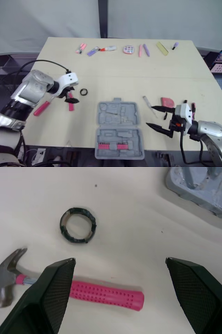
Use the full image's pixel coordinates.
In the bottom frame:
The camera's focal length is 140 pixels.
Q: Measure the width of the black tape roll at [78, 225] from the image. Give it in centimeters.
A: I'd put it at 4.4 cm.
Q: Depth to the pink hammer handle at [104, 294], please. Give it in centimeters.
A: It's 16.2 cm away.
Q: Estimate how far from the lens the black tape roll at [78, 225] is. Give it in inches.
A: It's roughly 6.7 in from the lens.
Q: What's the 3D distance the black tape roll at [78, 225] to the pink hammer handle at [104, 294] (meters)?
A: They're about 0.090 m apart.
